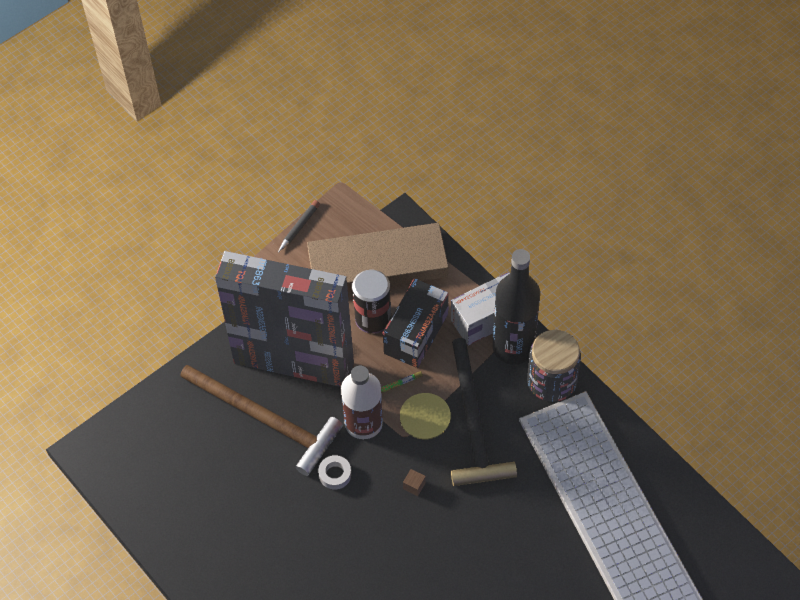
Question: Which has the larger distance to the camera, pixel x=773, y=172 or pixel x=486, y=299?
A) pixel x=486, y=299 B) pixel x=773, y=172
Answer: B

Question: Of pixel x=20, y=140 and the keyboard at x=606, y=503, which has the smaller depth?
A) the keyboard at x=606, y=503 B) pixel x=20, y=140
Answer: A

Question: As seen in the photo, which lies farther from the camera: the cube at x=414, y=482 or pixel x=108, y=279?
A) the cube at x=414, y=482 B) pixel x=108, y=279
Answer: B

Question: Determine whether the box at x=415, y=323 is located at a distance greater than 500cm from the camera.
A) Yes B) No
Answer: B

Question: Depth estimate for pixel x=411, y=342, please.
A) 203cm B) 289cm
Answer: B

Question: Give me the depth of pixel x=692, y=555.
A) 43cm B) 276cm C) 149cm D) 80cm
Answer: B

